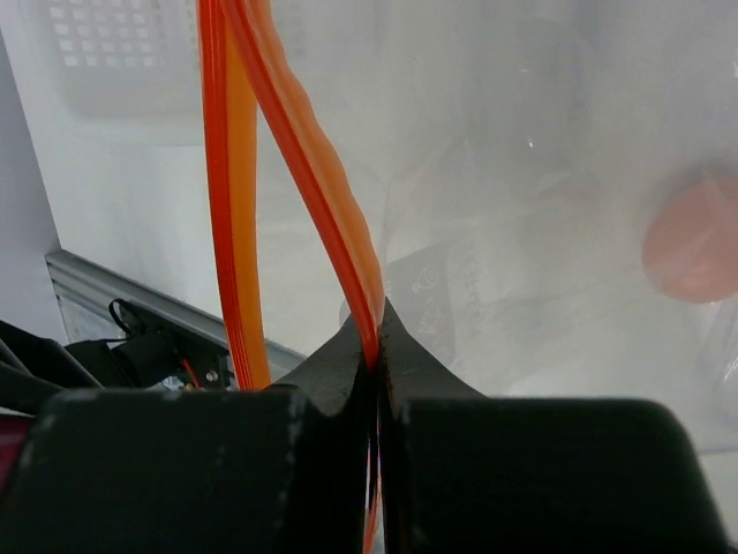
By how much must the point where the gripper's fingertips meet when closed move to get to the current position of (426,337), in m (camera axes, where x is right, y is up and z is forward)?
(0.042, -0.029, 0.209)

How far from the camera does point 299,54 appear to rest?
0.329m

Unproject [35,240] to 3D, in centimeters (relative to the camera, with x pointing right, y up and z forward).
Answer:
(-51.0, 5.8, 67.0)

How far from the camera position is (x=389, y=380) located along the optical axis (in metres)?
0.084

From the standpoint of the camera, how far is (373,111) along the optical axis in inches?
12.37

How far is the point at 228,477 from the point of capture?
31mm

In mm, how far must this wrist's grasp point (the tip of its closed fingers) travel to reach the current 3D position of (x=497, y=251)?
177

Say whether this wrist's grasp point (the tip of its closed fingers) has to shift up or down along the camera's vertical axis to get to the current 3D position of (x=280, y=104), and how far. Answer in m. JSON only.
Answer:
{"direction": "up", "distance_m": 0.054}

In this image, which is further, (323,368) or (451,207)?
(451,207)

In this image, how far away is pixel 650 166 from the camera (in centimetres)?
23.8

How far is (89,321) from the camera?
2.279 ft

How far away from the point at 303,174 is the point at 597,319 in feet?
0.804

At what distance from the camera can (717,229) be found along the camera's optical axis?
0.760ft

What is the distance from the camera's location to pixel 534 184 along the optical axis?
0.274m

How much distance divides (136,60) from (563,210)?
384 mm

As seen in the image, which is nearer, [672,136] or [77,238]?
[672,136]

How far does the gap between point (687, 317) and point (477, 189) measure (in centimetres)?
14.3

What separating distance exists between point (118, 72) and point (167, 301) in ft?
0.854

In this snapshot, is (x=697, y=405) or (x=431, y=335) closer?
(x=697, y=405)

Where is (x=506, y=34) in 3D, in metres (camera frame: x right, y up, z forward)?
(0.075, 0.139, 0.253)

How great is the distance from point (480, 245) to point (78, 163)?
52.1cm

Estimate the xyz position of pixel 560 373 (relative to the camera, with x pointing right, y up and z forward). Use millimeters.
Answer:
(128, -64, 307)

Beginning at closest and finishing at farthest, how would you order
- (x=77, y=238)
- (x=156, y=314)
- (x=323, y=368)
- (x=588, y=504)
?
(x=588, y=504) → (x=323, y=368) → (x=156, y=314) → (x=77, y=238)

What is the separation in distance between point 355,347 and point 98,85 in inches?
18.77

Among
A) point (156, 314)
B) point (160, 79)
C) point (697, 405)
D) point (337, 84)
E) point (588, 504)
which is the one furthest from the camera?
point (156, 314)

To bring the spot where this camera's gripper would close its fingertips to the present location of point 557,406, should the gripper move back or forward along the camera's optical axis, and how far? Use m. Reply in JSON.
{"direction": "back", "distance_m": 0.116}

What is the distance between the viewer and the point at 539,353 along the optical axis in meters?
0.311
